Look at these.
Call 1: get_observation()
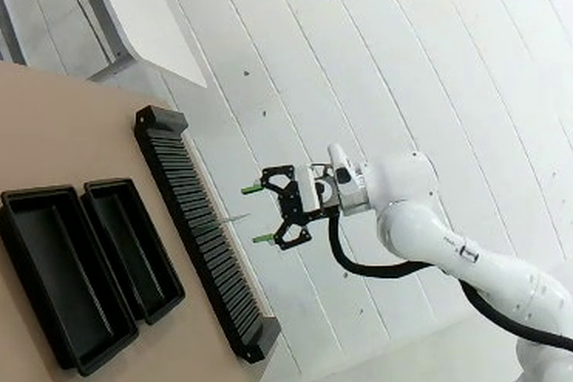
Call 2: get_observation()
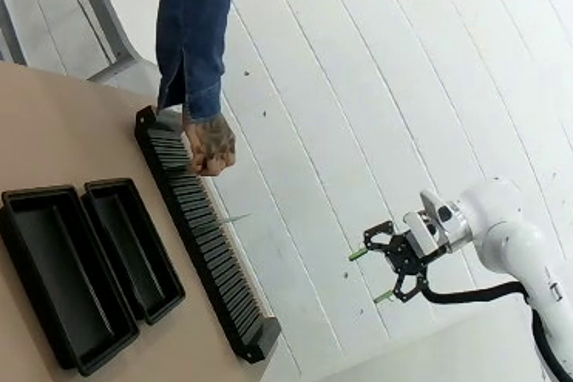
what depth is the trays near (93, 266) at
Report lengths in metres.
roughly 0.621 m
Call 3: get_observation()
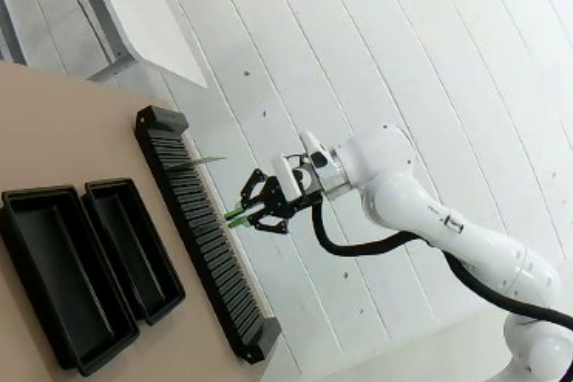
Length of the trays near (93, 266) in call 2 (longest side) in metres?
roughly 0.192 m
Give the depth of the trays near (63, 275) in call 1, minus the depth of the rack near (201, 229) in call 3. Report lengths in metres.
-0.404 m
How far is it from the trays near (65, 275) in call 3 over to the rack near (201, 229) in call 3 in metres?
roughly 0.428 m
